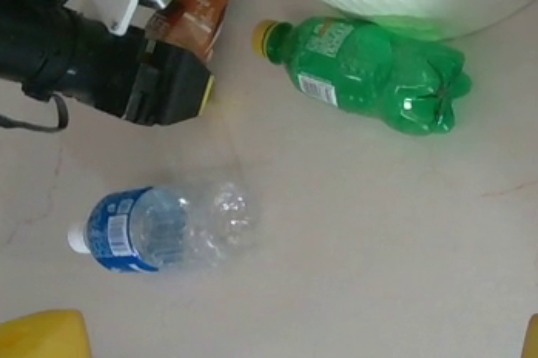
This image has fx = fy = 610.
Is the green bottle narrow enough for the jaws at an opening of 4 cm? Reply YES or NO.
NO
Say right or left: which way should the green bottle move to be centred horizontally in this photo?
left
